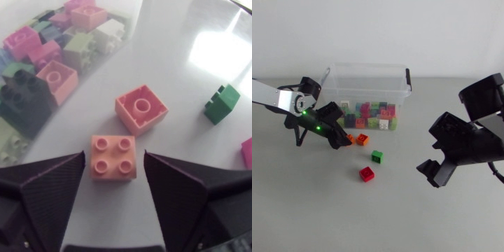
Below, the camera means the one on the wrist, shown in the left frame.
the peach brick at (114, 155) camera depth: 10.1 centimeters.
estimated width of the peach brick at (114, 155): 3.0 centimeters.
